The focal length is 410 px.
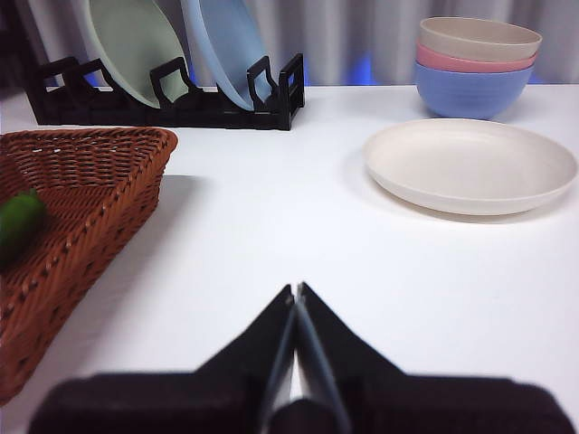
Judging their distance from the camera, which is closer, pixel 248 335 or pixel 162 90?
pixel 248 335

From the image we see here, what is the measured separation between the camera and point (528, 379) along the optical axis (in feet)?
0.76

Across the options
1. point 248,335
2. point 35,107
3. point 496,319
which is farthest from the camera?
point 35,107

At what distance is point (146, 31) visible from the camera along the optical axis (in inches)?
25.52

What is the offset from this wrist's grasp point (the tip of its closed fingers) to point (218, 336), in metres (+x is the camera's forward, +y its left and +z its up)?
(0.142, 0.052, -0.049)

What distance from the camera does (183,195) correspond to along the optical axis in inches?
16.79

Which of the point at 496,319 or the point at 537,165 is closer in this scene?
the point at 496,319

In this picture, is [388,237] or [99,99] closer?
[388,237]

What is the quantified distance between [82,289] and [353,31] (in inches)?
24.54

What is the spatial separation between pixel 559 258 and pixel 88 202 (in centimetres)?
41.4

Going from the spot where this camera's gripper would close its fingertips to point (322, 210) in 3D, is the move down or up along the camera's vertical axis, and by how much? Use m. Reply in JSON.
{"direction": "up", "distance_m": 0.035}

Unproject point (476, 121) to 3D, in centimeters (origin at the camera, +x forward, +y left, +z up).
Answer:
(48.8, -21.4, 11.2)

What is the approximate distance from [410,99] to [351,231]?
407 millimetres

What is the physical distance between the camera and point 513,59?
1.581 ft

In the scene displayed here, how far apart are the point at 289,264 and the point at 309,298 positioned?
0.21 metres

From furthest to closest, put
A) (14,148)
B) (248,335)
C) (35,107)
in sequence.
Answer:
(35,107) → (14,148) → (248,335)

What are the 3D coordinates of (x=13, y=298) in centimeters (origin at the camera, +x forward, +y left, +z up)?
(19.9, 13.8, -4.0)

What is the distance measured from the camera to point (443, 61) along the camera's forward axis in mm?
502

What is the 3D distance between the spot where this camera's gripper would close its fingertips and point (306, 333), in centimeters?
2.1

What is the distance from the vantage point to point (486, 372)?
0.24 meters

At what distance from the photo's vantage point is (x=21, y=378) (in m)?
0.23

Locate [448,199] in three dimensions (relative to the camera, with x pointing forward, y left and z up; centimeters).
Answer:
(34.6, -12.8, 1.4)

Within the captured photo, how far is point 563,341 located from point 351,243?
159 mm

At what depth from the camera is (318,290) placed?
0.30 metres

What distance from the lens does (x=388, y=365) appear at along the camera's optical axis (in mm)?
84

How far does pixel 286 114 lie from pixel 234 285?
0.33 m

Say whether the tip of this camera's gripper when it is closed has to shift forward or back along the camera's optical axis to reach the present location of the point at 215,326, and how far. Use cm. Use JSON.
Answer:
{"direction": "forward", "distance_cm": 14.9}
